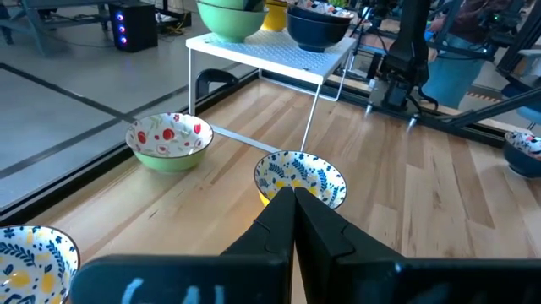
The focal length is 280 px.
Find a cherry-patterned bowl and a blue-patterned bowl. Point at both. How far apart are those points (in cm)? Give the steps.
Cherry-patterned bowl: pixel (170, 136), depth ≈ 44.0 cm
Blue-patterned bowl: pixel (293, 169), depth ≈ 40.3 cm
Offset in the image plane ≈ 20.2 cm
Depth offset = 44.0 − 40.3 = 3.7 cm
Distance = √(offset in the image plane² + depth offset²) = √(20.2² + 3.7²) = 20.5 cm
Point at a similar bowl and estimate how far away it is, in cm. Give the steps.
Position in the image: (232, 24)
Edges: (202, 20), (259, 27)
Apparent span = √((259 − 202)² + (27 − 20)²) = 57 px
Actual span ≈ 9.0 cm
Distance from the camera = focal length × actual span / apparent span = 280 × 9.0 / 57 = 44.2 cm
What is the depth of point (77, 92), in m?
2.278
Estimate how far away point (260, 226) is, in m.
0.070
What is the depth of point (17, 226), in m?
0.238
